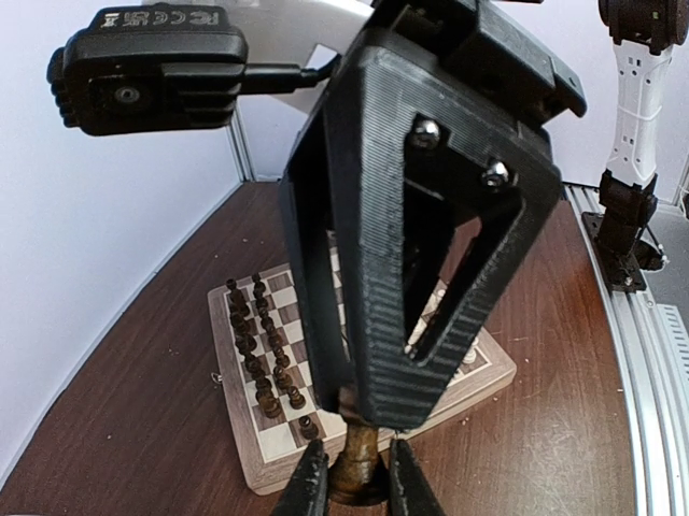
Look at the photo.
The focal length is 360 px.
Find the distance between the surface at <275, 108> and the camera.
734 millimeters.
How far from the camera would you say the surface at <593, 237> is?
507 millimeters.
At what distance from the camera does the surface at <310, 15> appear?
91 millimeters.
